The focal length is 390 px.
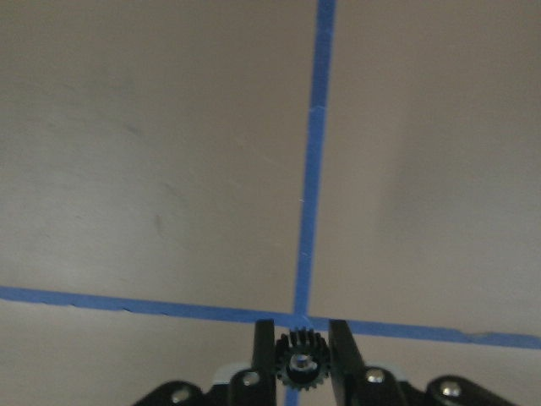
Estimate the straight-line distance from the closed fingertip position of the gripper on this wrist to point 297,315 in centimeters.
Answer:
10.4

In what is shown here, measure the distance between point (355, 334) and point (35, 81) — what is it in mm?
255

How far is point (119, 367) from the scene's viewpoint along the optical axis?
275 mm

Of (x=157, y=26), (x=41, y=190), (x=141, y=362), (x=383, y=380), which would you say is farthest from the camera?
(x=141, y=362)

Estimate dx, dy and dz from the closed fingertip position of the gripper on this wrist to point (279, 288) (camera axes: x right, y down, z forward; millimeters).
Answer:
(-7, -2, 99)

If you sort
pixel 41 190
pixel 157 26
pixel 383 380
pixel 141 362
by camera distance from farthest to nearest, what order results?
1. pixel 141 362
2. pixel 41 190
3. pixel 157 26
4. pixel 383 380

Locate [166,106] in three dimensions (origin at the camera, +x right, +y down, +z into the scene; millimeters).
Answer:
(-63, -57, 234)

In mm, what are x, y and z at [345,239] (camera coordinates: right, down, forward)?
(46, 23, 250)

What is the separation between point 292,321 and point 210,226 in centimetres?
8.5

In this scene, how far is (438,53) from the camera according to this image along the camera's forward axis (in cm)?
22.4

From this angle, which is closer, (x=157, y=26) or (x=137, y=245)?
(x=157, y=26)

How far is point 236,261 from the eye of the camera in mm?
255

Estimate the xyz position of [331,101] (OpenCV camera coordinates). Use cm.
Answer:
(3.5, -5.9, 23.1)

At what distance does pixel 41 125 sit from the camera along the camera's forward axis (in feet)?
0.779

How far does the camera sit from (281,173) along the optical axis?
0.792 ft

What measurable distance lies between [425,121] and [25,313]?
0.948 feet

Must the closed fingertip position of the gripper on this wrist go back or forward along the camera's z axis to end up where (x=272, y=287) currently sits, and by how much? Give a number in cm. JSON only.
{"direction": "forward", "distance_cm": 9.9}

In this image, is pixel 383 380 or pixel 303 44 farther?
pixel 303 44

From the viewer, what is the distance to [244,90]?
23.1cm

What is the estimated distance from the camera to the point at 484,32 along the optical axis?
0.221 m

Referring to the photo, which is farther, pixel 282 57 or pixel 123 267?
pixel 123 267

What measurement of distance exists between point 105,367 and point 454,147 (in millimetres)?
274

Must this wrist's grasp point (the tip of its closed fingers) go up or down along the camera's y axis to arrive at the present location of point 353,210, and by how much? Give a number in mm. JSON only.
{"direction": "up", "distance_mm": 53}

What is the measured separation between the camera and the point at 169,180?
244mm

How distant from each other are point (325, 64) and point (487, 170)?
0.117 meters

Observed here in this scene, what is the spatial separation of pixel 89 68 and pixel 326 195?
160mm

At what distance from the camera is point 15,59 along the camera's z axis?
0.229m
